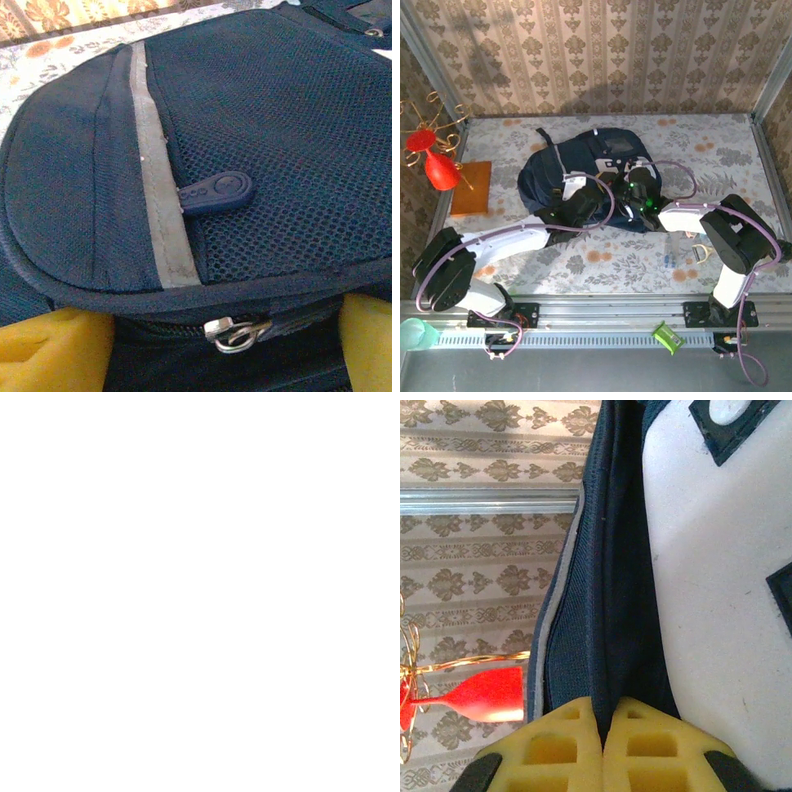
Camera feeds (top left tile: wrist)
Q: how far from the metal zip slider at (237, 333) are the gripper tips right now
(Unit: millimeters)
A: 13
